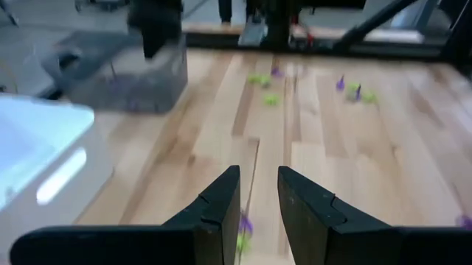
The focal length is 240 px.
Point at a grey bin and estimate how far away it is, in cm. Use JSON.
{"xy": [136, 85], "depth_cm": 34.4}
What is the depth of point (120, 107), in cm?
37.8
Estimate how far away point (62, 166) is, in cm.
21.4
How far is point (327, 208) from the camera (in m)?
0.07
